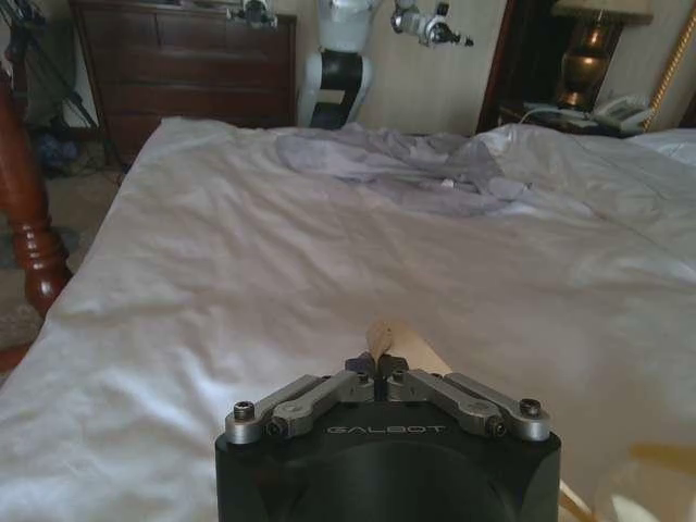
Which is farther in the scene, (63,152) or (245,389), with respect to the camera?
(63,152)

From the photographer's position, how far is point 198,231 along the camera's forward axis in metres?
0.738

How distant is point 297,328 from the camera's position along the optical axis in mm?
530

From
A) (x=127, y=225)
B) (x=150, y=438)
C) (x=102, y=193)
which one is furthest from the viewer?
(x=102, y=193)

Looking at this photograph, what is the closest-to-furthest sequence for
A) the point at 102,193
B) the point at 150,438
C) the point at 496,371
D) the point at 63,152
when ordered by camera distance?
1. the point at 150,438
2. the point at 496,371
3. the point at 102,193
4. the point at 63,152

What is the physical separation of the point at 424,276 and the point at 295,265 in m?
0.205

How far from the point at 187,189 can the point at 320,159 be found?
312 mm

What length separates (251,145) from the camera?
1.175 m

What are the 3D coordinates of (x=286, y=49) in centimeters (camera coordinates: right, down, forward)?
(-37.8, -129.2, 253.1)

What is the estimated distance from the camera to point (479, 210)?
0.919 meters

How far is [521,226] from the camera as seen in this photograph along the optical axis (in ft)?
2.941

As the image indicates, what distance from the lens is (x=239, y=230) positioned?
0.757 m

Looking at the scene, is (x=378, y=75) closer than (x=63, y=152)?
No

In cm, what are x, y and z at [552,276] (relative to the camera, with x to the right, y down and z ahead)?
(34.2, 1.7, 72.1)

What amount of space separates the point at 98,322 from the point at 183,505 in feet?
0.866

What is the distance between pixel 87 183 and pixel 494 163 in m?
2.211

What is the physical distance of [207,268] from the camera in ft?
2.103

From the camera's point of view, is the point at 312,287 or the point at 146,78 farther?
the point at 146,78

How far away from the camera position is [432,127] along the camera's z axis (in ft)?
11.352

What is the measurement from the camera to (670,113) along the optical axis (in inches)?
75.84

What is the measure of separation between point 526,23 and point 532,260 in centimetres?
302.6

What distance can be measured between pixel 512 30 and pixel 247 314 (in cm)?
337.2

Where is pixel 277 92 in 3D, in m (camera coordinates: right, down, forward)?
(-0.448, -1.078, 2.646)
